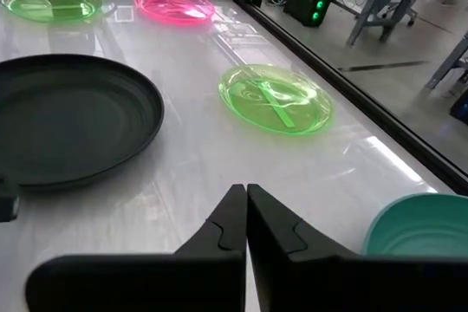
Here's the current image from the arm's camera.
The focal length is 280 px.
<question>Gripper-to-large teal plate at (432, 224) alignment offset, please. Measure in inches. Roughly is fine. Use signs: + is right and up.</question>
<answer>+7, -4</answer>
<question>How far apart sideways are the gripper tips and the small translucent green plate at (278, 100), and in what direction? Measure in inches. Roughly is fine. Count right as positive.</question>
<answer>+3</answer>
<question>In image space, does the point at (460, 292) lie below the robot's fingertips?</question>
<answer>yes</answer>
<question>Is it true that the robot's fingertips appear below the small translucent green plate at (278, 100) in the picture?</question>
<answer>yes</answer>
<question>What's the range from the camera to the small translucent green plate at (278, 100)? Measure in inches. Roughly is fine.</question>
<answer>16</answer>
